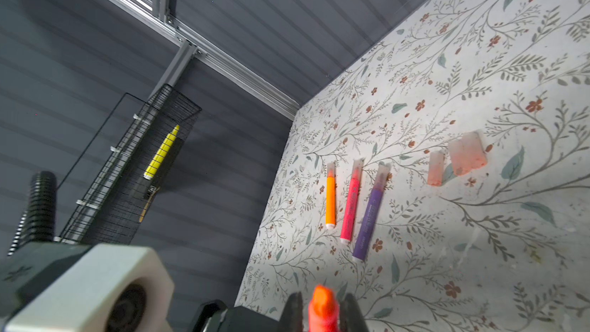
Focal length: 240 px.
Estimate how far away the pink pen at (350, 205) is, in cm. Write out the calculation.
Actual span ≈ 13.3 cm
Edge pixels: (345, 243), (358, 159)
Span in the image = sqrt((358 - 345)^2 + (243 - 159)^2) = 85 px
Depth = focal length * actual span / span in the image = 240 * 13.3 / 85 = 37.6 cm
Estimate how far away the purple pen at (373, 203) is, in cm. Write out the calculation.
Actual span ≈ 13.0 cm
Edge pixels: (357, 259), (386, 165)
Span in the image = sqrt((386 - 357)^2 + (259 - 165)^2) = 98 px
Depth = focal length * actual span / span in the image = 240 * 13.0 / 98 = 31.8 cm
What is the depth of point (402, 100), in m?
0.39
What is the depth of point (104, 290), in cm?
7.0
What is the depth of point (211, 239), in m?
0.66
